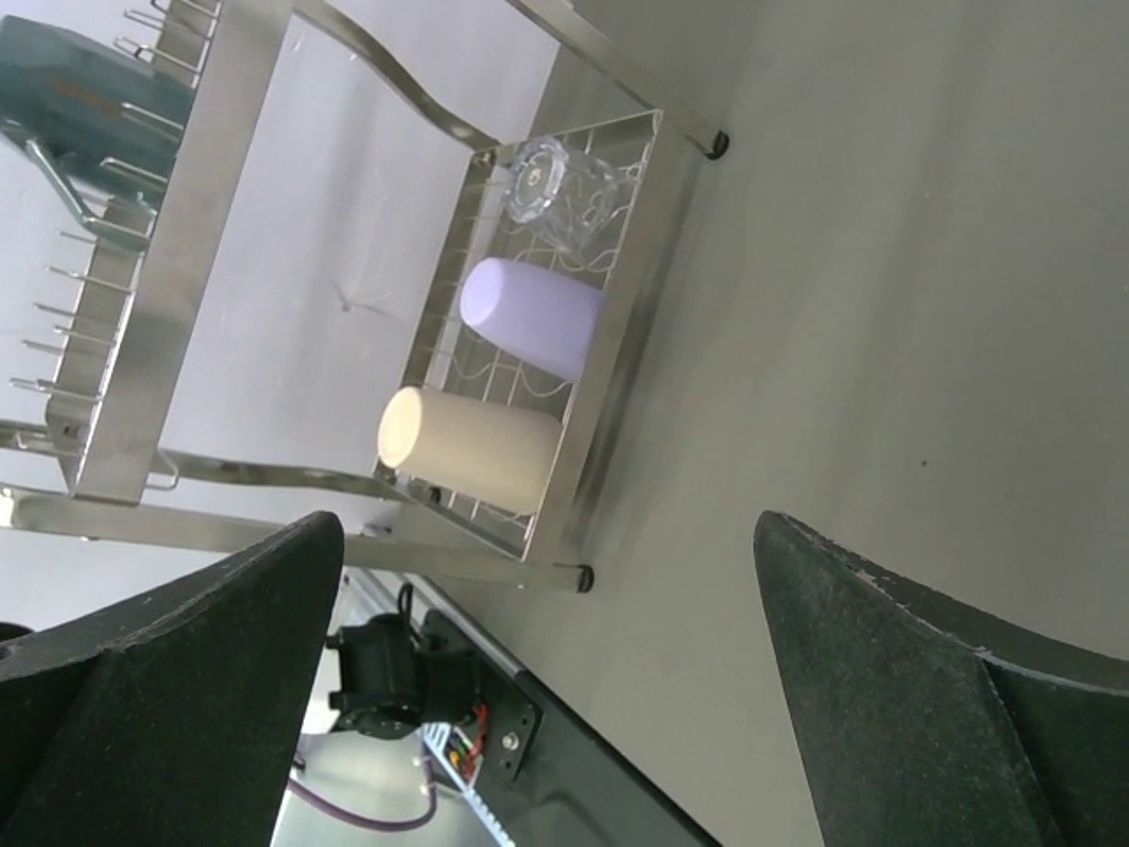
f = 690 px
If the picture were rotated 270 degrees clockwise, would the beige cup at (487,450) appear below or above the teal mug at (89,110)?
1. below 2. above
2.
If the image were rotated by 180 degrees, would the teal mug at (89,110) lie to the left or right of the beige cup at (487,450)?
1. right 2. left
1.
